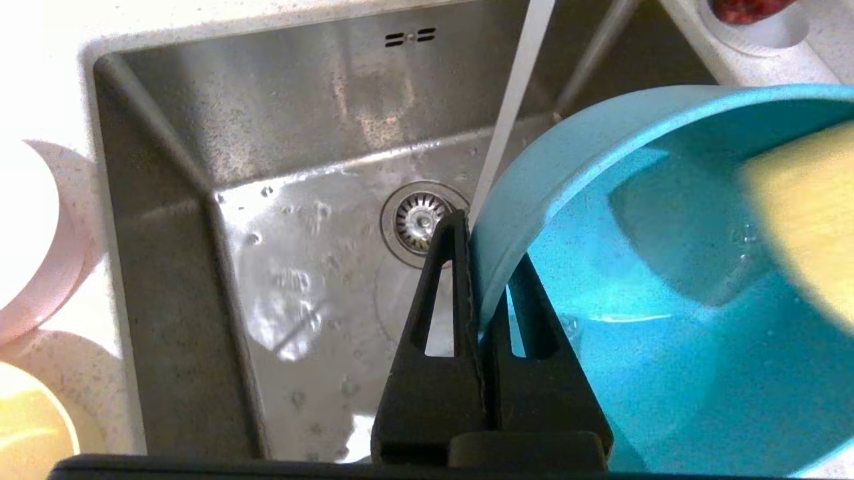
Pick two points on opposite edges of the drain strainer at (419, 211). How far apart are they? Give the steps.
Physical size ~ 10.4 cm
Endpoints: (391, 250), (441, 184)
Size in the image = sqrt((441 - 391)**2 + (250 - 184)**2) = 83 px
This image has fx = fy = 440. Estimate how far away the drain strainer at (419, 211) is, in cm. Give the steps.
Depth = focal length * physical size / size in the image = 440 * 10.4 / 83 = 55.1 cm
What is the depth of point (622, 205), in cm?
15.4
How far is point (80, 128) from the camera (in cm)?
29.6
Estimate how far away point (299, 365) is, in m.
0.453
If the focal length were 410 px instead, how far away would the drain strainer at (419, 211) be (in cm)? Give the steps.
Depth = focal length * physical size / size in the image = 410 * 10.4 / 83 = 51.4 cm
